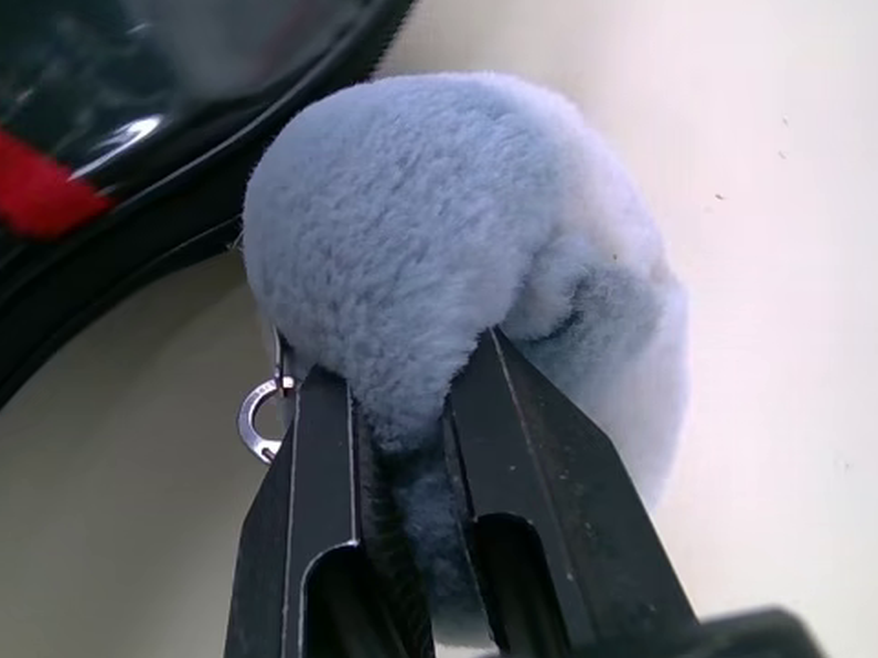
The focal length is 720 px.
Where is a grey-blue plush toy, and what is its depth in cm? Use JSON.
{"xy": [460, 258], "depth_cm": 7.7}
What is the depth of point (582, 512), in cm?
6.2
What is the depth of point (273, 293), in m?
0.087
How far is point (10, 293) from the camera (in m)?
0.118
